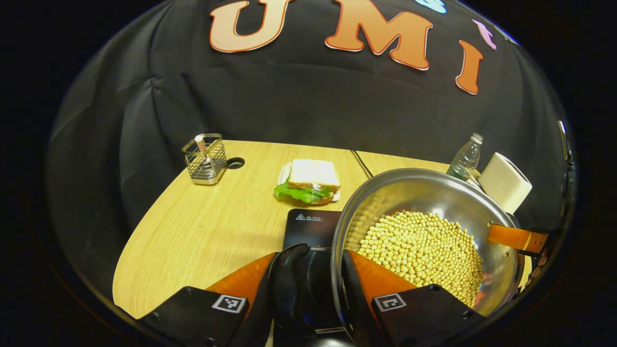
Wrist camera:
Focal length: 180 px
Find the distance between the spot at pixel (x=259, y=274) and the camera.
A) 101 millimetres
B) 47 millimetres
A

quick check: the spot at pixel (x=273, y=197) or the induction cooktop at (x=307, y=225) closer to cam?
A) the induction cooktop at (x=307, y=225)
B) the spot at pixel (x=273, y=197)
A

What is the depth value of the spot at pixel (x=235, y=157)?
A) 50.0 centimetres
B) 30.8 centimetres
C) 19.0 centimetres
A

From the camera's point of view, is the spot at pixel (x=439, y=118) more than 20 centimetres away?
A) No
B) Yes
B

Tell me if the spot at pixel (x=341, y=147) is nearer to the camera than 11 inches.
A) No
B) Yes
A

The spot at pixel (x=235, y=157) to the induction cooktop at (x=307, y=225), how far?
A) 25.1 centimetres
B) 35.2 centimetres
B

